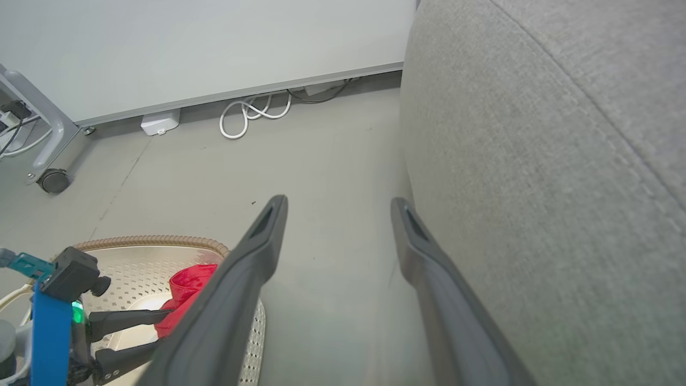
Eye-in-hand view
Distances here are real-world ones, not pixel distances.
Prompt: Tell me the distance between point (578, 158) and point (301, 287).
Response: about 386 millimeters

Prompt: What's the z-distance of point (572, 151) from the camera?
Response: about 102 millimeters

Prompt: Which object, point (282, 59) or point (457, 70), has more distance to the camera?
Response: point (282, 59)

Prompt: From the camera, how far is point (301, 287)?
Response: about 413 millimeters

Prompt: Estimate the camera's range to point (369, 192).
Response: about 504 millimeters

